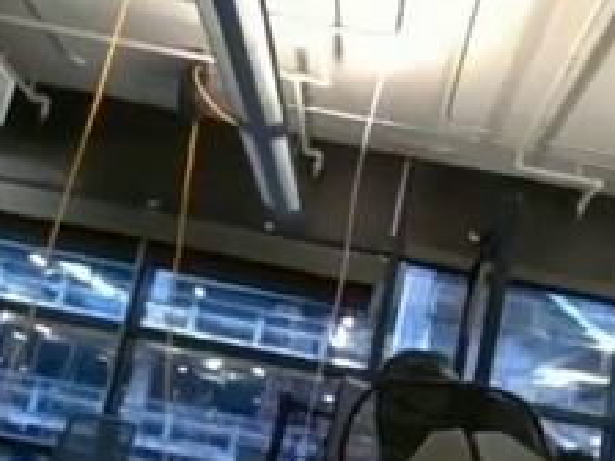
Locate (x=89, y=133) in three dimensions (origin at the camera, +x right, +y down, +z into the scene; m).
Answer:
(-1.197, -0.530, 5.196)

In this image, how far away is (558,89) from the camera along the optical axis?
3984 mm

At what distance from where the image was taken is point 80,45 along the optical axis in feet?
15.87

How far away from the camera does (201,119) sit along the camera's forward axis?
16.928ft

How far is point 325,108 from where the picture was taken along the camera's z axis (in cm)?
473.9

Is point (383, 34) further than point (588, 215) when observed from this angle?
No

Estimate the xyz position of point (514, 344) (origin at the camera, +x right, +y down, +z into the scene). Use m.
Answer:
(1.157, 0.632, 4.824)

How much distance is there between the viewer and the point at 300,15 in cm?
400.0

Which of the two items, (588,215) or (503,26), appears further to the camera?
(588,215)

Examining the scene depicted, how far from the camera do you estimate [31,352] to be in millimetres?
4903

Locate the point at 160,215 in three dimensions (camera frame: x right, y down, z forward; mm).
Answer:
(-788, -71, 5035)

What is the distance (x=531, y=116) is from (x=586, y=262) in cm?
101.4

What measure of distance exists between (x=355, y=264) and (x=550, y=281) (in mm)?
1088

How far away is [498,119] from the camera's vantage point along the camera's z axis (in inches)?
175.23

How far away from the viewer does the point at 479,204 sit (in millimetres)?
4978

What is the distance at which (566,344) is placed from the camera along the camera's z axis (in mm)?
4799

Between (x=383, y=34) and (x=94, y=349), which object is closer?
(x=383, y=34)

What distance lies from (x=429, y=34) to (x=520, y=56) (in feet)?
1.34

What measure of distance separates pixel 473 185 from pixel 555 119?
2.962ft

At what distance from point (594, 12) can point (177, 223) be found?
8.259 feet

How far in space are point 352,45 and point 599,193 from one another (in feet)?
5.55
